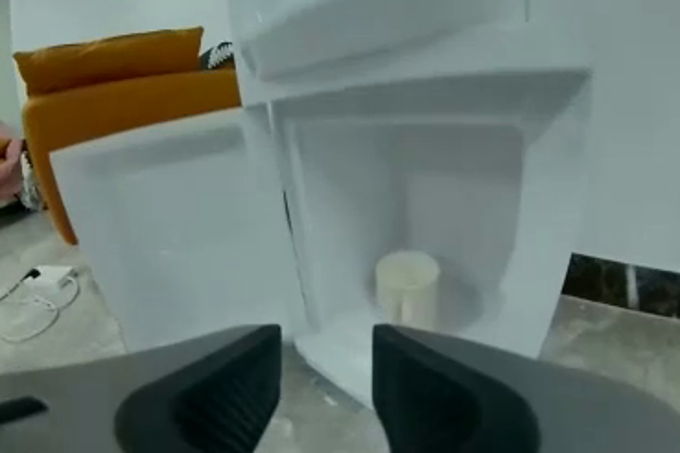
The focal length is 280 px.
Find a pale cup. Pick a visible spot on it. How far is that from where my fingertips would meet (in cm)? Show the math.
Where the fingertips would meet: pixel (304, 319), depth ≈ 10.7 cm
Pale cup: pixel (410, 284), depth ≈ 31.1 cm
Ahead = object depth - fingertip depth = 31.1 - 10.7 = 20.4 cm
Right of the fingertips ≈ 11.1 cm
Down from the fingertips ≈ 6.0 cm
Straight-line distance = √(ahead² + right² + down²) = √(20.4² + 11.1² + 6.0²) = 24.0 cm
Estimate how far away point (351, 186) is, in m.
0.367
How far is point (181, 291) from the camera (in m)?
0.385
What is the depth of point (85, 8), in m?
1.797
